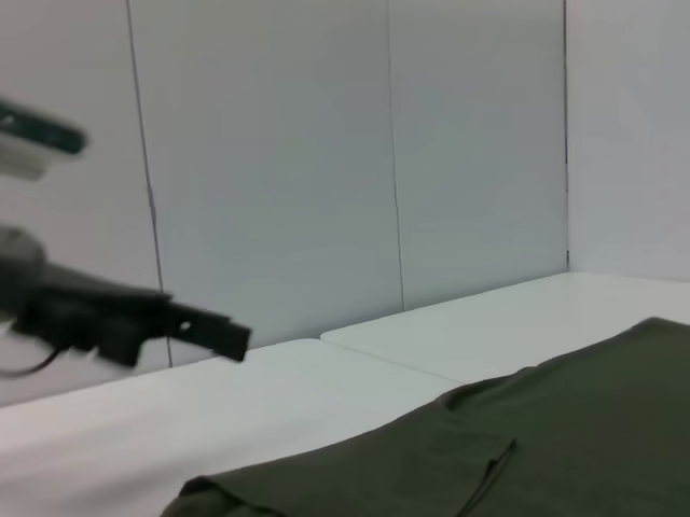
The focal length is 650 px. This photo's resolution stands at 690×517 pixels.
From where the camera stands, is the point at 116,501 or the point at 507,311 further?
the point at 507,311

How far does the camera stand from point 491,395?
0.643 meters

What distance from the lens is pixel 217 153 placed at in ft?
2.926

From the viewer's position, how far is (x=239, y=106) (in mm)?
906

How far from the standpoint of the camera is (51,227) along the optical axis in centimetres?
78.2

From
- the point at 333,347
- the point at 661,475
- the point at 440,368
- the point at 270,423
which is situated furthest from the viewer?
the point at 333,347

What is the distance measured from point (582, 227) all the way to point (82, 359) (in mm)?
936

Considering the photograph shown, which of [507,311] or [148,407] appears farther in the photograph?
[507,311]

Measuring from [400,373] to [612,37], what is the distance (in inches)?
30.98

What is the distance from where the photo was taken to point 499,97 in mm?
1182

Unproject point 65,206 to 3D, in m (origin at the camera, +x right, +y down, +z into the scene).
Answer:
(-0.342, -0.064, 0.789)

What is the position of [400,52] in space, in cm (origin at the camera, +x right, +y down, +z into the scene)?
(7.9, -33.4, 105.5)

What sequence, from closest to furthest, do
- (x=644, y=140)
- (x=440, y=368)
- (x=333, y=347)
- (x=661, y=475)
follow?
(x=661, y=475) < (x=440, y=368) < (x=333, y=347) < (x=644, y=140)

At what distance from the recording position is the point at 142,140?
0.834m

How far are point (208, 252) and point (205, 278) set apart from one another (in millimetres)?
36

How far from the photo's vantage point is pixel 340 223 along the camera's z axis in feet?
3.331

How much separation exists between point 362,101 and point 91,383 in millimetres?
565

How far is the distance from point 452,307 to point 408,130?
30.2cm

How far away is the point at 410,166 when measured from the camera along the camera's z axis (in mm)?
1085

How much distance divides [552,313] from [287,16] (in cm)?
58.3

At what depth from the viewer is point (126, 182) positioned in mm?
827

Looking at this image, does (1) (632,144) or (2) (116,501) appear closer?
(2) (116,501)

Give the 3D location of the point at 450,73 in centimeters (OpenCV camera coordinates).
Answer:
(16.8, -31.7, 111.6)
